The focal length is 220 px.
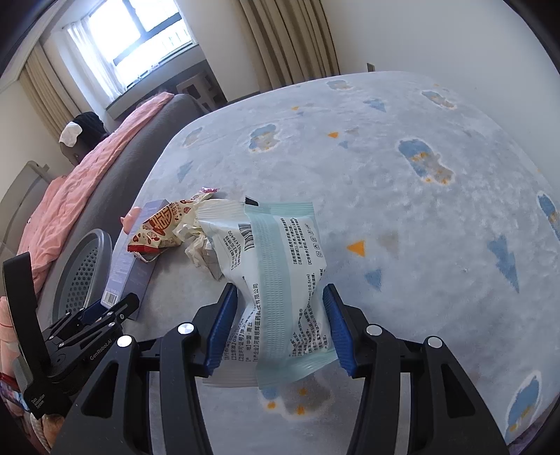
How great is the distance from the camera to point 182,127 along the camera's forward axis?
831 mm

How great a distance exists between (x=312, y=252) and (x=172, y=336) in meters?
0.08

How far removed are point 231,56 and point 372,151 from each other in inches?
74.21

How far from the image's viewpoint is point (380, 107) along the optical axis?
0.28 meters

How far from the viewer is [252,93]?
1668 mm

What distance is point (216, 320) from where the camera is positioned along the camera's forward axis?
0.08m

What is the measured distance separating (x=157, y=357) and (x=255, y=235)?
76mm

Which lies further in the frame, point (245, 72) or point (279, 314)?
point (245, 72)

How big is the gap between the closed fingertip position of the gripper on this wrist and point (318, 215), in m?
0.09

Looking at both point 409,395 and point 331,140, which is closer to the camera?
point 409,395

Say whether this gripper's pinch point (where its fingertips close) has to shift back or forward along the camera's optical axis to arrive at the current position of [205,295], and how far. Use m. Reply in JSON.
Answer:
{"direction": "forward", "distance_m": 0.051}

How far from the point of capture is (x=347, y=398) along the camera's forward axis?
0.342 ft

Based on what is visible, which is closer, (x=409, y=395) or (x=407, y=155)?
(x=409, y=395)

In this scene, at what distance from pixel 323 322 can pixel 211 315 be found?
2.23 inches

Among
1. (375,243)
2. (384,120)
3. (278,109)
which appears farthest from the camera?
(278,109)

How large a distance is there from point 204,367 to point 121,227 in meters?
0.61

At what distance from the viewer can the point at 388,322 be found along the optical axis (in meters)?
0.13

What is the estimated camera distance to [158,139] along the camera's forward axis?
2.238ft

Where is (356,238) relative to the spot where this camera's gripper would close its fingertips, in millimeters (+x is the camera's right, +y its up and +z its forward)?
(61, 33, 40)

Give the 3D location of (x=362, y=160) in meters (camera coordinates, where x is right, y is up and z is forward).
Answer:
(0.091, 0.082, 0.218)

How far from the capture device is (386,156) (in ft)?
0.69

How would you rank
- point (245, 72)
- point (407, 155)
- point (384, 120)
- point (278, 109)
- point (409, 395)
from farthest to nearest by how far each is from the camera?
point (245, 72), point (278, 109), point (384, 120), point (407, 155), point (409, 395)

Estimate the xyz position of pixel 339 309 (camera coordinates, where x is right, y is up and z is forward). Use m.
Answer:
(0.026, -0.034, 0.090)

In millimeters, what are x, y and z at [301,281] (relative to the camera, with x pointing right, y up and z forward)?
(10, -24, 107)

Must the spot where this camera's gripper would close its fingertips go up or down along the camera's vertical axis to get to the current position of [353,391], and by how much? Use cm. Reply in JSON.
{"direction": "down", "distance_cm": 6.5}

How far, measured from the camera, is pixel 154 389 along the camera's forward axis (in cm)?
13.6

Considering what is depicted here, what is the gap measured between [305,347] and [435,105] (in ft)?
1.34
